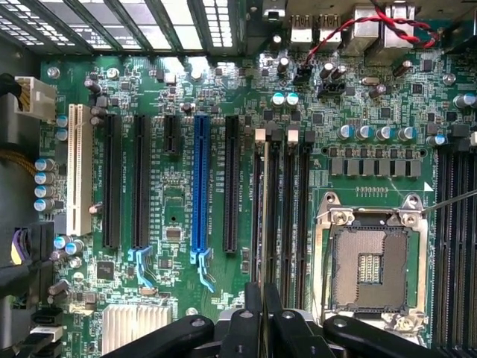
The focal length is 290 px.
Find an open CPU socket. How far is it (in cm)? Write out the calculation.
Location: (370, 265)
Opposite edges: (314, 266), (427, 268)
Apparent span = sqrt((427 - 314)^2 + (268 - 266)^2) = 113 px
Real span ≈ 7.7 cm
Depth = focal length * real span / apparent span = 290 * 7.7 / 113 = 19.8 cm
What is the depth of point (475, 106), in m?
0.194
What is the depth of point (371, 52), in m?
0.186
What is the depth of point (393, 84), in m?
0.198
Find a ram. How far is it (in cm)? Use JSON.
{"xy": [263, 217], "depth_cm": 19.8}
